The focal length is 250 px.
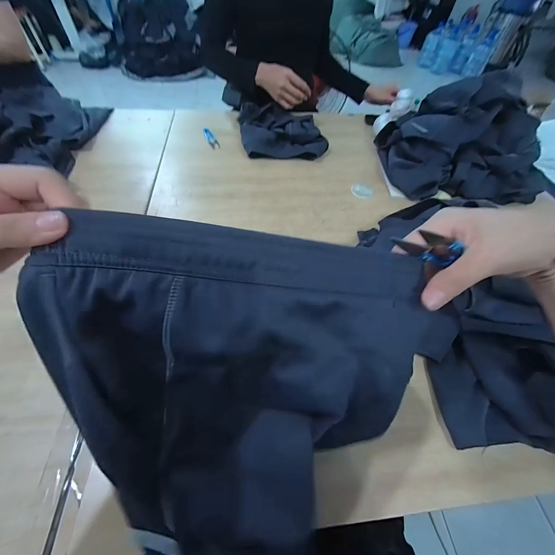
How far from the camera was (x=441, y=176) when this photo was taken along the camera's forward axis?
711 mm

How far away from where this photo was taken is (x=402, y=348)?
195 mm

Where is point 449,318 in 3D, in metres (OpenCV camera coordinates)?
(0.310, 0.074, 0.456)

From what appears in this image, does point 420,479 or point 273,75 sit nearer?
point 420,479

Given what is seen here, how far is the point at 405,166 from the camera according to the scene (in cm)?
74.6

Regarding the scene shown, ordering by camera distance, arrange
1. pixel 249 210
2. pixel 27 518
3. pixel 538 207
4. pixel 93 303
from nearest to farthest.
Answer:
pixel 93 303, pixel 27 518, pixel 249 210, pixel 538 207

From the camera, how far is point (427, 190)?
2.369 ft

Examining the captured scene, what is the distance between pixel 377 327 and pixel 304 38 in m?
1.03

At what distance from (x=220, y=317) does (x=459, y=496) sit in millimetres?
473

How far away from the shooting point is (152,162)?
29.70 inches

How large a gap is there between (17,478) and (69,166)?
722 mm

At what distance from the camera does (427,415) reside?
0.42m

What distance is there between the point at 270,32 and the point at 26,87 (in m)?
0.86

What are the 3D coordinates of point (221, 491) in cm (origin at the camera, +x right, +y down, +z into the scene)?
(-5.0, 19.1, 22.6)

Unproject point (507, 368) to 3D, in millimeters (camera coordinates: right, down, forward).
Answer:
(375, 149, 413)

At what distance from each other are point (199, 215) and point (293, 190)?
0.27 meters

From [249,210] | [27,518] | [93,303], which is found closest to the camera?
[93,303]

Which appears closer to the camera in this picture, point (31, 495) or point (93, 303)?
point (93, 303)

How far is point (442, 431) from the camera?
1.322 feet

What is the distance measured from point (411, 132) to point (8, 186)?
2.997 feet

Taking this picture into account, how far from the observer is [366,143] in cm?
90.0

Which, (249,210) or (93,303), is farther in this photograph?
(249,210)

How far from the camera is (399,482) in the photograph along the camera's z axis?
0.37 meters
